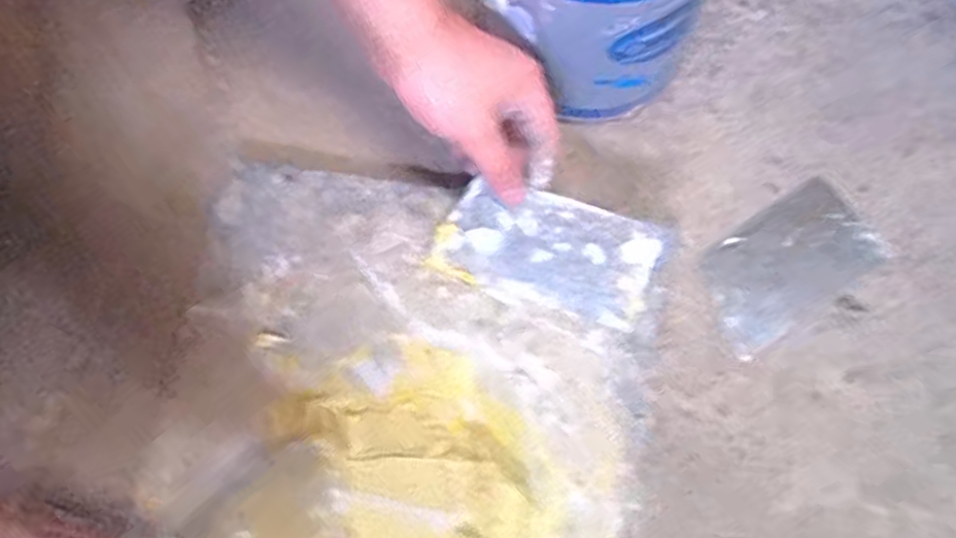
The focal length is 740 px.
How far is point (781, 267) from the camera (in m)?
0.518
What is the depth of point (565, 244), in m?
0.487
